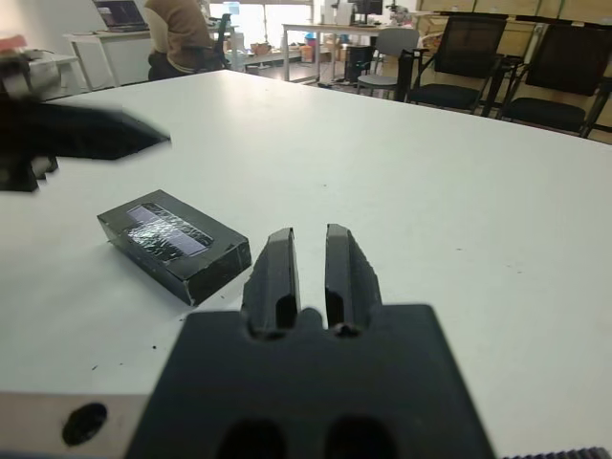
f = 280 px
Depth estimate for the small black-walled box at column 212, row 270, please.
0.194m.
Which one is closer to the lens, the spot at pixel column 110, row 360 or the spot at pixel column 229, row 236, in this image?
The spot at pixel column 110, row 360.
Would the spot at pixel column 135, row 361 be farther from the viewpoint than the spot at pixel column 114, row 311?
No.
